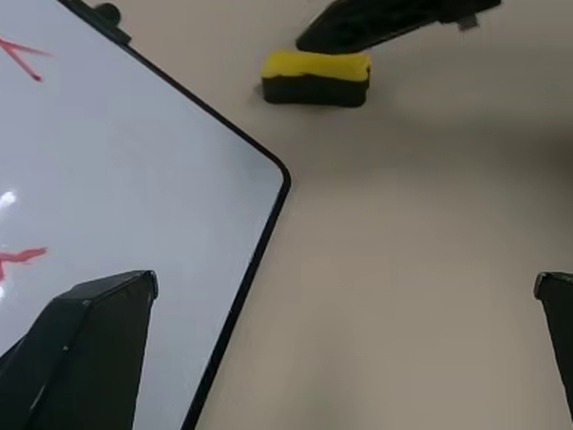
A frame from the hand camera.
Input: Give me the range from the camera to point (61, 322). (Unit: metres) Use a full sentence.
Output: Relative to the camera, point (61, 322) sits at a depth of 0.072 m.
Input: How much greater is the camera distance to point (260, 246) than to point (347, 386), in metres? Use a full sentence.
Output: The difference in camera distance, point (260, 246) minus point (347, 386), is 0.061 m.
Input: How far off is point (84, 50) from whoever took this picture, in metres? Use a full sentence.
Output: Point (84, 50) sits 0.282 m from the camera.
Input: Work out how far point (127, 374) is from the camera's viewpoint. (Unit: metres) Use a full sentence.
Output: The camera sees point (127, 374) at a depth of 0.088 m.
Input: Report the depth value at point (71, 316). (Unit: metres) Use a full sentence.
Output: Relative to the camera, point (71, 316) sits at a depth of 0.073 m.
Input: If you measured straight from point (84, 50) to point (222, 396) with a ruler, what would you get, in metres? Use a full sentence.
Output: Taking depth into account, point (84, 50) and point (222, 396) are 0.175 m apart.
